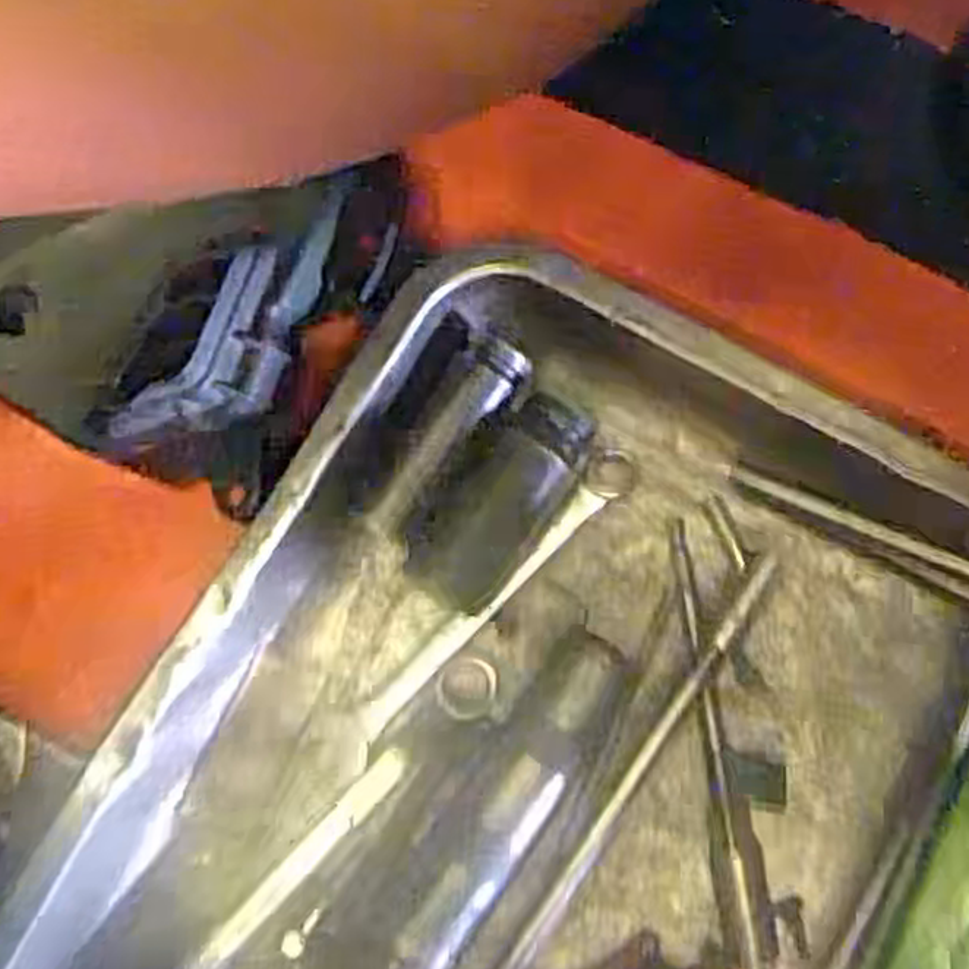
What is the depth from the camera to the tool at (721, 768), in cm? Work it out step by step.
Edge pixels: (679, 520), (754, 968)
True span across the line of sight ≈ 15.7 cm
Apparent span = √((754 - 679)² + (968 - 520)²) = 454 px
Focal length ≈ 1100 px
Distance from the camera = focal length × true span / apparent span = 1100 × 15.7 / 454 = 38.0 cm
